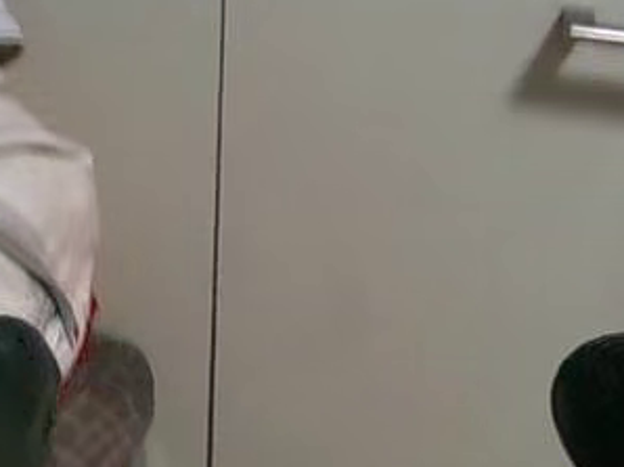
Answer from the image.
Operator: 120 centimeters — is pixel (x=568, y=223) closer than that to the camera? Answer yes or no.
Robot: yes
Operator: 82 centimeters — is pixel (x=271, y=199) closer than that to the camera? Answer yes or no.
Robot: yes
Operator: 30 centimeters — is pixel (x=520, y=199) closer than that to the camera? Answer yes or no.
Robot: no
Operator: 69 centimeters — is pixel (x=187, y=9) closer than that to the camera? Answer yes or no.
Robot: yes
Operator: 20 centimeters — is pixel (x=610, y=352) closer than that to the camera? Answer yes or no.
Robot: yes
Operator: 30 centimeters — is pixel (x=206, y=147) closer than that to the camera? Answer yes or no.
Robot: no
